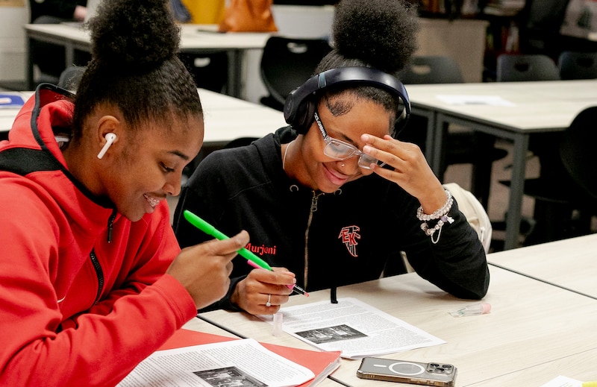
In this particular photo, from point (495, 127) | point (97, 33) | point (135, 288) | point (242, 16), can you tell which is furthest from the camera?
point (242, 16)

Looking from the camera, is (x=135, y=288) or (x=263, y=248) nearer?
(x=135, y=288)

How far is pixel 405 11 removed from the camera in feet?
5.31

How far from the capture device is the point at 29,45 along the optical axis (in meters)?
5.12

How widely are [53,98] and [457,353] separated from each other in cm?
82

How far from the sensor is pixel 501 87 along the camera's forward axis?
4.13m

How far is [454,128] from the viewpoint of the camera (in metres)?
6.06

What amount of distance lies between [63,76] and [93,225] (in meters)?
1.26

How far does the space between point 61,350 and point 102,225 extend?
0.81ft

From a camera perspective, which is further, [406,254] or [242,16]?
[242,16]

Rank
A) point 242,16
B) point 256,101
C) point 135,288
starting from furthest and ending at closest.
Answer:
point 256,101 → point 242,16 → point 135,288

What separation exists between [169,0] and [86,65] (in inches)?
6.2

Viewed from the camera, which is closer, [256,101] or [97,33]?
[97,33]

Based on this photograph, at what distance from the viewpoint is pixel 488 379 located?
1240 millimetres

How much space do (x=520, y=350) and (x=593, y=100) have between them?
2.82 metres

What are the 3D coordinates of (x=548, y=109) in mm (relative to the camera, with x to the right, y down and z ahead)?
(1124, -377, 3475)

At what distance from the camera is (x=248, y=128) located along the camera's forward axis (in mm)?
2900

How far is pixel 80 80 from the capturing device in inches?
45.4

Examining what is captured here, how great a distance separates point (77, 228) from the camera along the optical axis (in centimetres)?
115

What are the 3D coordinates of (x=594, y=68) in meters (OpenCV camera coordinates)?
(1.94, -0.82, 5.05)

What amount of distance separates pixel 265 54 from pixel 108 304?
10.8 ft

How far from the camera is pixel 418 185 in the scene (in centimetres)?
153

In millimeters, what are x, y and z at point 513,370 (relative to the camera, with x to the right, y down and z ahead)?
(357, 293, 1279)
